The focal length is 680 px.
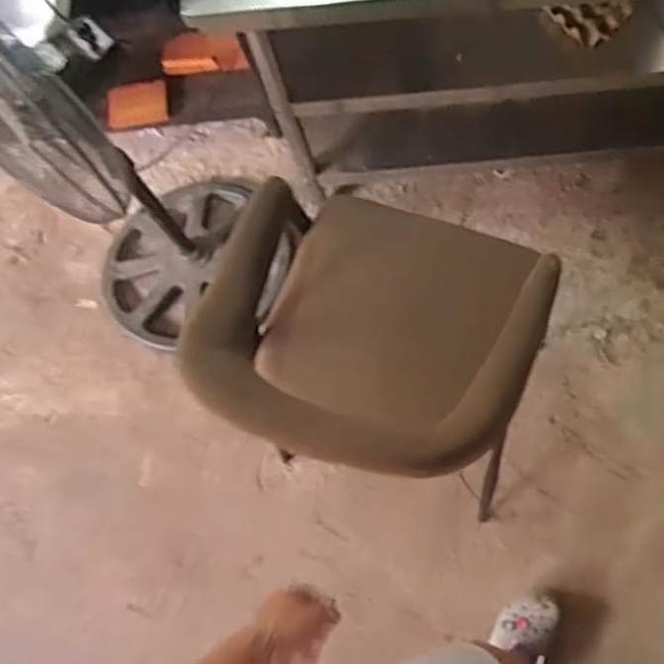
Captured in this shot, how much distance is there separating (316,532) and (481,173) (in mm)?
1054

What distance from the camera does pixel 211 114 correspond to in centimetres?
201.8

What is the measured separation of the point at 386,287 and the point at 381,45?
93.8 cm

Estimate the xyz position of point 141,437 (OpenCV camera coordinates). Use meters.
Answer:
(-0.430, 0.254, 1.797)

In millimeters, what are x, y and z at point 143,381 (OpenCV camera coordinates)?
(-430, 119, 1815)

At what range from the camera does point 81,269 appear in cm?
209.6

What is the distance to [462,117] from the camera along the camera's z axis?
5.842 ft

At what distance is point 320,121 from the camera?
177.7 centimetres

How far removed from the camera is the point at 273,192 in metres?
1.18

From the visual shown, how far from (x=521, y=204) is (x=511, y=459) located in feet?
2.34

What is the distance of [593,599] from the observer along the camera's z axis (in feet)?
4.71

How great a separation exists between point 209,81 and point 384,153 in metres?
0.53

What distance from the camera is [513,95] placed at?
1726 millimetres

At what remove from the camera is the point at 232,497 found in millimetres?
1695

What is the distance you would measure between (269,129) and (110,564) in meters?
1.25

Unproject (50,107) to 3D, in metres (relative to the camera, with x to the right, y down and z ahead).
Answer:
(-0.467, -0.397, 1.322)

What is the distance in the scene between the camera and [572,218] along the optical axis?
1.76m

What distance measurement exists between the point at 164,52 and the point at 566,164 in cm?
114.9
